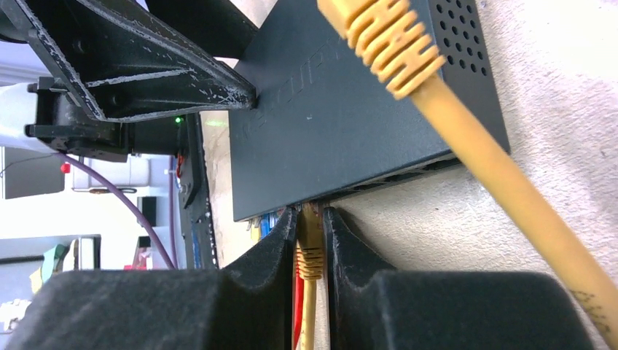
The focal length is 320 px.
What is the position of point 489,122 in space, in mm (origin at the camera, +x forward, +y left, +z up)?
(83, -46, 15)

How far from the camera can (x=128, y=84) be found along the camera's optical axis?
0.560ft

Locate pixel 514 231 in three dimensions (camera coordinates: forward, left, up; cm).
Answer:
(8.5, -5.4, -1.4)

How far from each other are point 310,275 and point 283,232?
44 mm

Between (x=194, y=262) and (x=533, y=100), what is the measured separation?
1.233ft

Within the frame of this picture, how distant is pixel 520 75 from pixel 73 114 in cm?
39.2

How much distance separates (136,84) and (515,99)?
176mm

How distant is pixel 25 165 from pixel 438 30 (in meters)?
1.465

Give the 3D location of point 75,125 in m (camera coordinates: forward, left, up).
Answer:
(0.322, 0.246, 0.056)

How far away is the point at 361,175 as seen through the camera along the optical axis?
0.100 metres

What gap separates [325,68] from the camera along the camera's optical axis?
0.387ft

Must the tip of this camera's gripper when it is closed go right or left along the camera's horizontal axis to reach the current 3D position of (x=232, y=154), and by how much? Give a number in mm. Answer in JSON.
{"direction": "left", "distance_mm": 52}

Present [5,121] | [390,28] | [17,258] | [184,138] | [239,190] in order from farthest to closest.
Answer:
[17,258] > [184,138] > [5,121] > [239,190] > [390,28]

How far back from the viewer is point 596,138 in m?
0.070

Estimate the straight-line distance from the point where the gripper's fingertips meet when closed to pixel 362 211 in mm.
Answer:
28

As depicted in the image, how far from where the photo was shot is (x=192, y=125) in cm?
39.8

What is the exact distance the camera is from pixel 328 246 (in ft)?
0.373

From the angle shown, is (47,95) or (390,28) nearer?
(390,28)

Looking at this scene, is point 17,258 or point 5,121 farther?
point 17,258

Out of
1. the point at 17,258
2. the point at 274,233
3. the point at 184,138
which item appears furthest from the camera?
the point at 17,258

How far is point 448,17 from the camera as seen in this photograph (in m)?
0.083

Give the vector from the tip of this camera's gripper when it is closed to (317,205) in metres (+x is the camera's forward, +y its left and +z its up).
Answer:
(0.000, -0.003, 0.014)

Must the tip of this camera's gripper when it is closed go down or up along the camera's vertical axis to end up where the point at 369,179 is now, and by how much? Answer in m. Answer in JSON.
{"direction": "up", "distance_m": 0.026}

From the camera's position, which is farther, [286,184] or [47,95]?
[47,95]

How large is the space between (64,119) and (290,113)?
30.8 centimetres

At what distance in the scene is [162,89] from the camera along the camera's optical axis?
0.558 ft

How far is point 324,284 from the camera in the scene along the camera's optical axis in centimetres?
15.7
